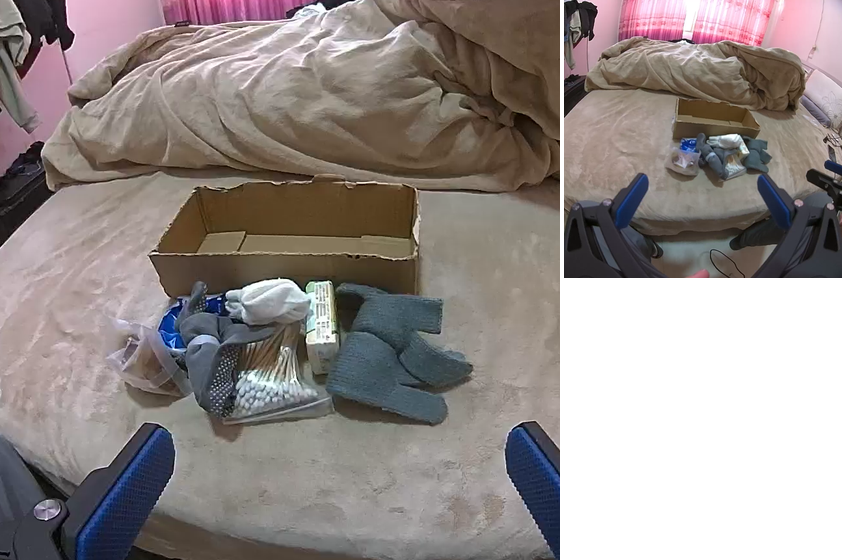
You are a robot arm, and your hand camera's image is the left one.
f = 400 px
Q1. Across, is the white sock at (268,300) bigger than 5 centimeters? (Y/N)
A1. N

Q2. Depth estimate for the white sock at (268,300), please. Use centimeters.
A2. 29

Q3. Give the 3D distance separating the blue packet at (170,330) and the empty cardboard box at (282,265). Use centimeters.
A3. 12

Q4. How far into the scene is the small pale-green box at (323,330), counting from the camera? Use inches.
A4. 12

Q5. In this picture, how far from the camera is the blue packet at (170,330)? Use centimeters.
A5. 35

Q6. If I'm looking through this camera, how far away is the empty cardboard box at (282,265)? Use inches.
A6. 13

